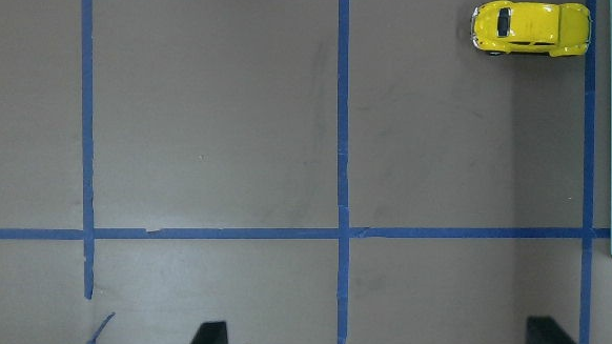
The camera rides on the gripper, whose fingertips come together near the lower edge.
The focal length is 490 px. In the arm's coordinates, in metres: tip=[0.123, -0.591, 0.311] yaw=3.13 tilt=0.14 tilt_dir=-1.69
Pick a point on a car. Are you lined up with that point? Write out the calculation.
Car: pixel (507, 26)
Going straight down, the gripper lands at: (347, 221)
Error right in the image ≈ 0.146 m
Error up in the image ≈ 0.175 m
Image right, in the arm's axes = (cos(yaw), sin(yaw)) = (cos(3.13), sin(3.13)) = (-1.000, 0.012)
Image up, in the arm's axes = (-sin(yaw), cos(yaw)) = (-0.012, -1.000)
Move = error right × image right + error up × image up = 0.146 × (-1.000, 0.012) + 0.175 × (-0.012, -1.000) = (-0.148, -0.173) m
New position = tip + move = (0.123, -0.591) + (-0.148, -0.173) = (-0.025, -0.764) m
Distance to move = √((-0.148)² + (-0.173)²) = 0.228 m
Lined up (within 0.02 m)? 0.228 ≥ 0.02, so no
